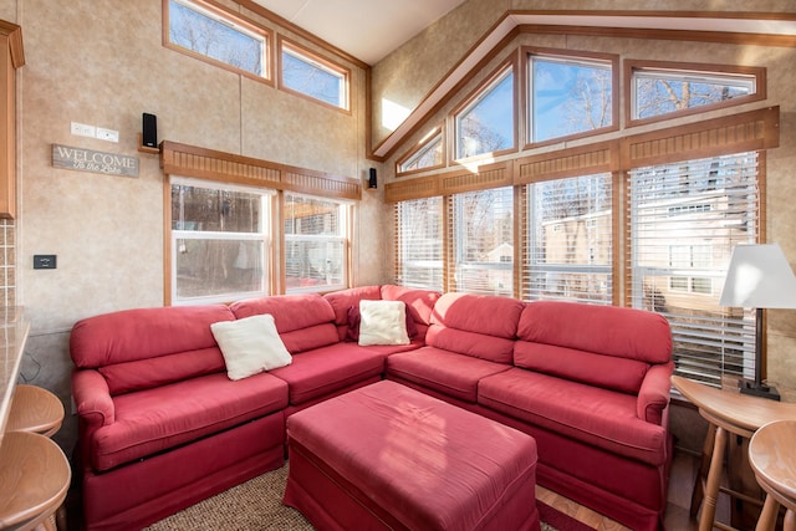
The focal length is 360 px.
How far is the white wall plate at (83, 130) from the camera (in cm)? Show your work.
Endpoints: (70, 127), (96, 132)
Physical size ≈ 18.8 cm
Size in the image = √((96 - 70)² + (132 - 127)²) = 26 px
Depth = focal length · physical size / size in the image = 360 · 18.8 / 26 = 260.3 cm
